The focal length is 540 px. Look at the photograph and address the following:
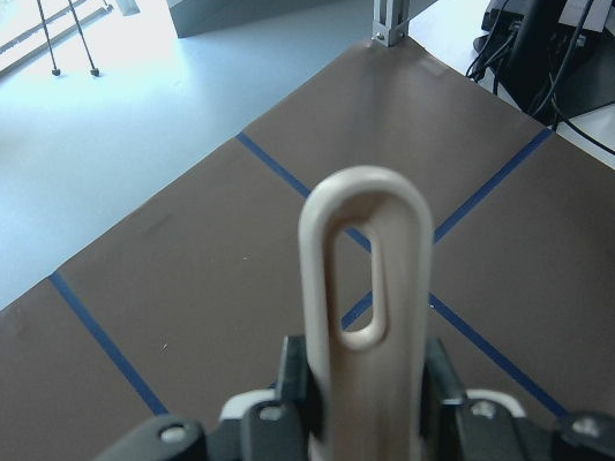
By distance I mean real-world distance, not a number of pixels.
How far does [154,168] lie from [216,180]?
1097 millimetres

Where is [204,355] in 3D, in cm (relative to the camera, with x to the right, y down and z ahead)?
(-9.1, 11.1, 48.1)

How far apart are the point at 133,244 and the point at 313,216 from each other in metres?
0.453

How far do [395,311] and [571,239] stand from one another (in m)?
0.427

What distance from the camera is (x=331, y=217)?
0.409 ft

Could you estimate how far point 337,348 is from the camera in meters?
0.147

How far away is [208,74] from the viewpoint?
1766 mm

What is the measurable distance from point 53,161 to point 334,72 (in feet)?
4.240

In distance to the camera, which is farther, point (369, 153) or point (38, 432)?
point (369, 153)

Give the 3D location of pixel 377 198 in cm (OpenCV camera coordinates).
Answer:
(1.7, -0.7, 12.6)

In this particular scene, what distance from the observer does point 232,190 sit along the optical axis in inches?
22.13

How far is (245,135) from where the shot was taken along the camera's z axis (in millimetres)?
596

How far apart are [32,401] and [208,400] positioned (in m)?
0.155

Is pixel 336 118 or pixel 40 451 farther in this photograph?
pixel 336 118

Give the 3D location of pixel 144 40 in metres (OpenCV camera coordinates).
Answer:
(-0.558, -0.652, 1.873)

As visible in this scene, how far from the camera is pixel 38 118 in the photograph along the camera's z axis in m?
1.743

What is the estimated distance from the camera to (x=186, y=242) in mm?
538

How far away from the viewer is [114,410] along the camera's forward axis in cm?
46.5

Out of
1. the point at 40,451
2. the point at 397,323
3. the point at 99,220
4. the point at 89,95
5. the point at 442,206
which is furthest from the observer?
the point at 89,95

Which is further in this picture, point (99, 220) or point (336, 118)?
point (99, 220)

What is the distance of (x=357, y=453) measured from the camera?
0.515 feet

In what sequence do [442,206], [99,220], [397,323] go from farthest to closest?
[99,220] > [442,206] > [397,323]

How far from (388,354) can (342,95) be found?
50.4 centimetres
